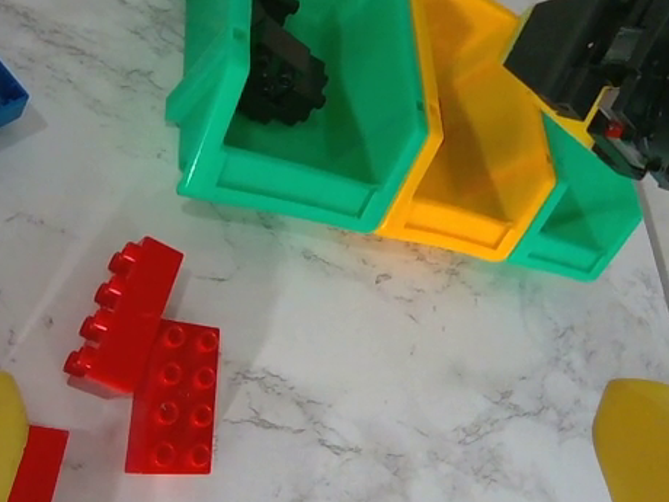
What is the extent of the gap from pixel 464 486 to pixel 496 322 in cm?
12.2

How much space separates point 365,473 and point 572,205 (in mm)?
299

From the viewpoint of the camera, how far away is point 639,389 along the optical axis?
9.1cm

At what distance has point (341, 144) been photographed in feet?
1.150

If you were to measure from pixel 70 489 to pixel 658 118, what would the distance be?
0.301 meters

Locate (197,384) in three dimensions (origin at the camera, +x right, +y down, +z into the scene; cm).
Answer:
(-6.0, 5.8, 24.6)

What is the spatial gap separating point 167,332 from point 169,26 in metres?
0.182

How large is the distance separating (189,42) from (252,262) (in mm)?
129

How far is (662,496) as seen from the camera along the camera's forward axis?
0.086 metres

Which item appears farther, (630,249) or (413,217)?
(630,249)

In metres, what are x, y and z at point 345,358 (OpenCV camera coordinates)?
(0.006, 0.061, 0.330)

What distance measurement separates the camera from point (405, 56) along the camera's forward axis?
0.320 metres

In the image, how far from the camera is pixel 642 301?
1.936 ft

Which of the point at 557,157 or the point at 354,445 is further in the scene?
the point at 557,157

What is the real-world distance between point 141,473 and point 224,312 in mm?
88

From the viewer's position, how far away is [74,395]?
23.4 cm

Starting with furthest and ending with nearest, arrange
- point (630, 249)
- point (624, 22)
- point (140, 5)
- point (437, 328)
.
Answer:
point (630, 249), point (437, 328), point (140, 5), point (624, 22)

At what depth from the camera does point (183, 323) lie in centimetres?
25.3

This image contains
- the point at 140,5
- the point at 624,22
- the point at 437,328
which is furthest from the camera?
the point at 437,328

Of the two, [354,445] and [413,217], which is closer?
[354,445]

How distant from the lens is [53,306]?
23.8 cm

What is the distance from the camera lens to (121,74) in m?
0.289

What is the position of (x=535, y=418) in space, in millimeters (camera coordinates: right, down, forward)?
(146, 121, 425)
